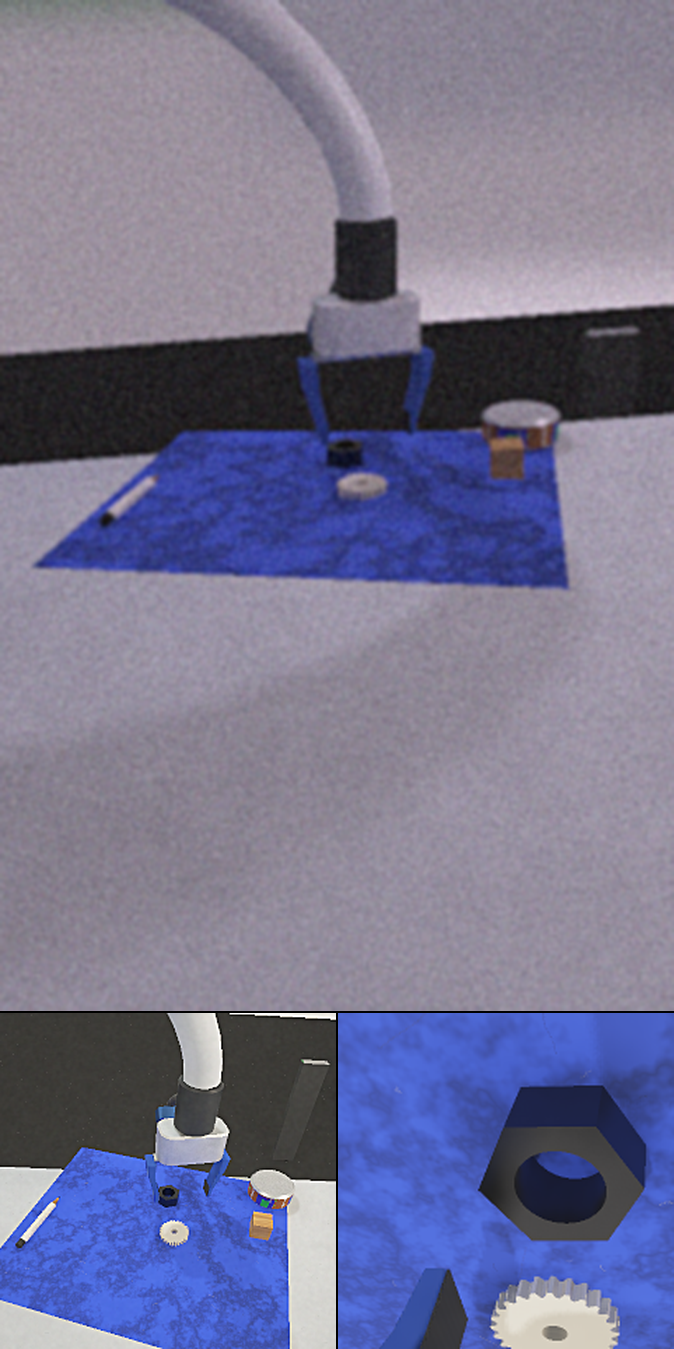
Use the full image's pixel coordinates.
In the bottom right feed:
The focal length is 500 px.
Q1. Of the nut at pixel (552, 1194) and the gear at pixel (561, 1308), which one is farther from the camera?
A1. gear

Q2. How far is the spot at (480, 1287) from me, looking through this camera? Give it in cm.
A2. 19.9

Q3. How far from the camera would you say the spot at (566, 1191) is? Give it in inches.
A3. 5.9

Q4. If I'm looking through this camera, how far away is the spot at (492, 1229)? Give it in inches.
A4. 7.0

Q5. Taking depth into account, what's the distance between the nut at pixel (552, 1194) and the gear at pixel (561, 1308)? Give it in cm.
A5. 5.7

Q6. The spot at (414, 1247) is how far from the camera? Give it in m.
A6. 0.192

